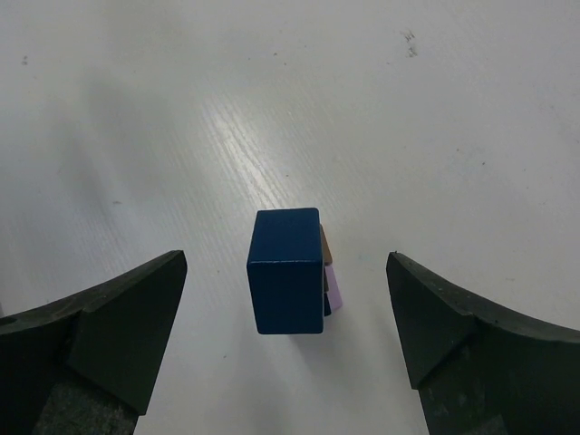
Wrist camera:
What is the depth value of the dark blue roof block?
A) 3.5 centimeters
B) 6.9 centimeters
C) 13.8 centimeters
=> C
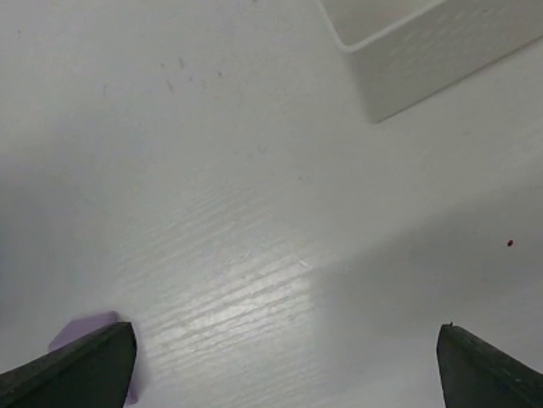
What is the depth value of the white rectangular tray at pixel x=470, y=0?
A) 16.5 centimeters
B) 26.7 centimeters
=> A
